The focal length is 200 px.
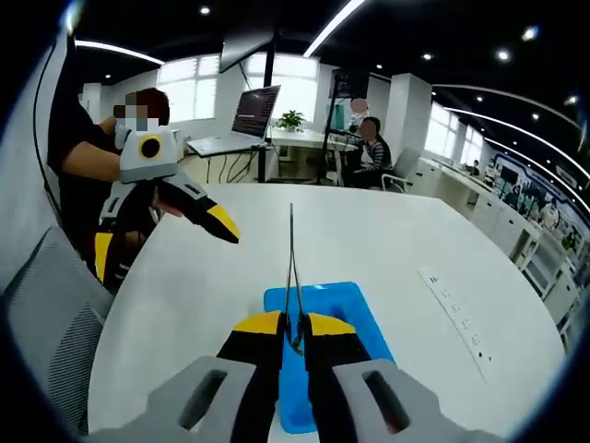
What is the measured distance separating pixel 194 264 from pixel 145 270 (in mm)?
102

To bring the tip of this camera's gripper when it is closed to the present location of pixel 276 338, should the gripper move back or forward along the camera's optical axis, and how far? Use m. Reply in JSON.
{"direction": "back", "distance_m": 0.049}

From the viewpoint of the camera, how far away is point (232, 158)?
3.641 m

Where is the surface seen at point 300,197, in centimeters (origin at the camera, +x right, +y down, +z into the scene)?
(1.4, -8.2, 58.9)

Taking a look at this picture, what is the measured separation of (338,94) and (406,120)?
254.3 centimetres

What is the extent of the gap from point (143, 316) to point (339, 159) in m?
2.261

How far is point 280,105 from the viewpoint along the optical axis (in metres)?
3.562

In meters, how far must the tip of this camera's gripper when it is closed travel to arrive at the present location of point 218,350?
0.148

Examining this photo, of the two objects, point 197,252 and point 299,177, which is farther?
point 299,177

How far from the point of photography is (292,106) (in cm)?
359.6

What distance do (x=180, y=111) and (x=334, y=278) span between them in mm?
4812

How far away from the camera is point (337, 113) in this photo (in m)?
1.547

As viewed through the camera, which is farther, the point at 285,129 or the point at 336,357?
the point at 285,129

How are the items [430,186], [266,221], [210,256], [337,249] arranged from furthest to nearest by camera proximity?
[430,186]
[266,221]
[337,249]
[210,256]

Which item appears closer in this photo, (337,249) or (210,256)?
(210,256)

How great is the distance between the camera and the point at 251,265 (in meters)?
0.325

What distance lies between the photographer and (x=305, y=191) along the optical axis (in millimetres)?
639

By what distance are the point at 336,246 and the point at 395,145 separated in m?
4.018

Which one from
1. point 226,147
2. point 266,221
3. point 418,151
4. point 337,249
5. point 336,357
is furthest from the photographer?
point 418,151

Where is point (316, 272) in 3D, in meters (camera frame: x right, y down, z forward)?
(0.035, 0.083, 0.329)

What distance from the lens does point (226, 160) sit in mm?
3305

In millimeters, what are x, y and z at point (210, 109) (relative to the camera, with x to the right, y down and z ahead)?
(-1877, -2531, 3423)

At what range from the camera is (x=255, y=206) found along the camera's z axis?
20.13 inches

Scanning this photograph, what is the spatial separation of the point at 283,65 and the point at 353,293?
14.768 ft

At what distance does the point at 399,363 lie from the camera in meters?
0.184

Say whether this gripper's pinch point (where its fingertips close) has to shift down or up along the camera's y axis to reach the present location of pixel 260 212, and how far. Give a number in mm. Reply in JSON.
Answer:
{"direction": "up", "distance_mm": 93}

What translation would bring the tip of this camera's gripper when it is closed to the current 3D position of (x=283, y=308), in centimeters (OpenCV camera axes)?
(-2.0, 4.4, 10.5)
